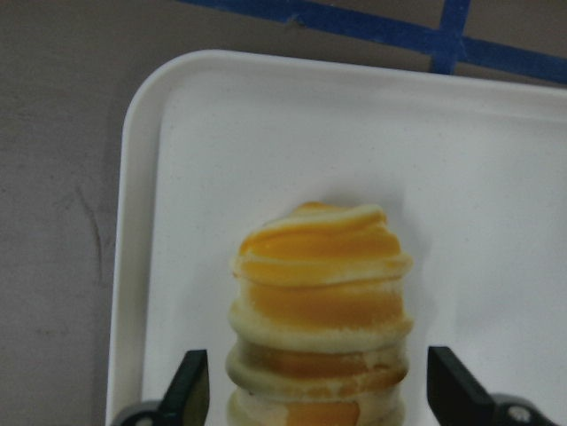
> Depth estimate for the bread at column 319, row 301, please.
13.5 cm
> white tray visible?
yep
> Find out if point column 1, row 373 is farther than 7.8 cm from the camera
yep
